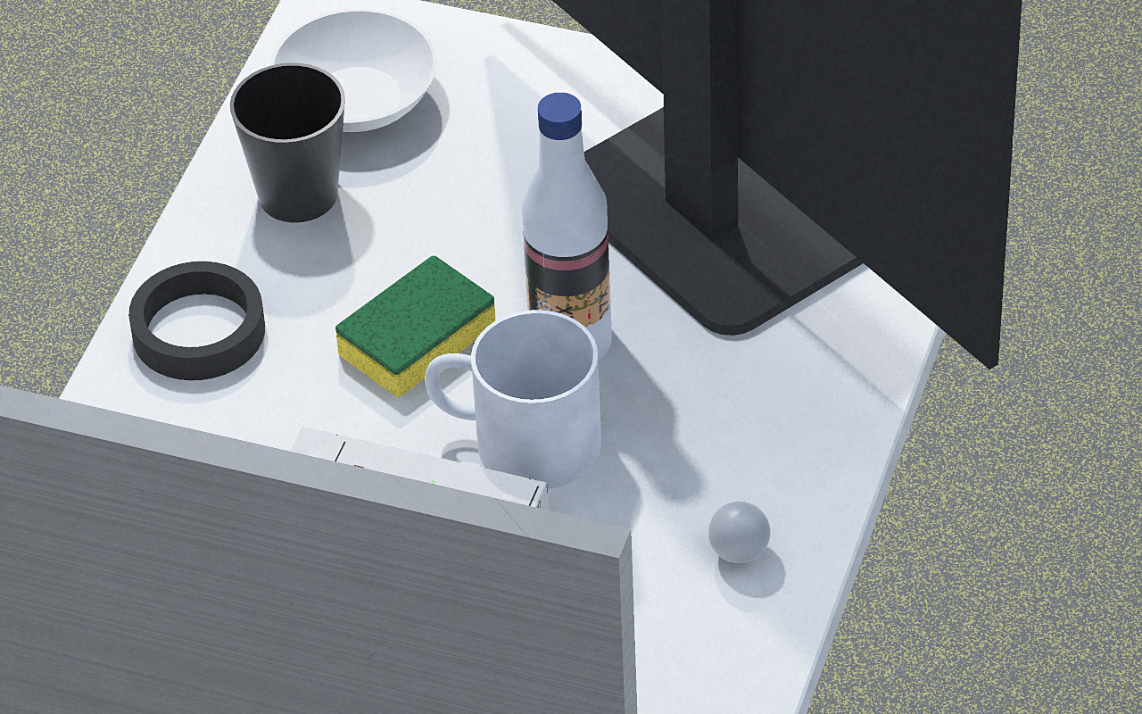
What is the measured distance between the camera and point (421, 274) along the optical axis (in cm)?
292.4

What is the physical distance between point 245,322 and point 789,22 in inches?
18.03

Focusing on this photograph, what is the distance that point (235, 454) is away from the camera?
206.0 centimetres

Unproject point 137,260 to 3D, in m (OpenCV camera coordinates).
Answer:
(-0.322, -0.072, 2.987)

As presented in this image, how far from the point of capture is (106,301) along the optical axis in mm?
3877

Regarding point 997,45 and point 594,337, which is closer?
point 997,45

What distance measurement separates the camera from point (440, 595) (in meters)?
2.073

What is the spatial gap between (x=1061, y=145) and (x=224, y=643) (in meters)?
1.969

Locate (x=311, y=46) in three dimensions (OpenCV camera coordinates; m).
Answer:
(-0.201, -0.240, 3.109)

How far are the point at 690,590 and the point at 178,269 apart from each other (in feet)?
1.554

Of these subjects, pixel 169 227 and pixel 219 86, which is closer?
pixel 169 227

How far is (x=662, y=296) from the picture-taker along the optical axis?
294.3cm

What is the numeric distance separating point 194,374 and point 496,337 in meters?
0.237

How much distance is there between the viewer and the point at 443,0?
4.157 meters

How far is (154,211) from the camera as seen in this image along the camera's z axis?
3.959 m

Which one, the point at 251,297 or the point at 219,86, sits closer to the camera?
the point at 251,297

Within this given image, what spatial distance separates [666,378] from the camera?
288.7 cm

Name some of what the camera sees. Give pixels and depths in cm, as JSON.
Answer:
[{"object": "ball", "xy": [739, 532], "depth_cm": 273.7}, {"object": "monitor", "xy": [815, 153], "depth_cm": 282.9}]
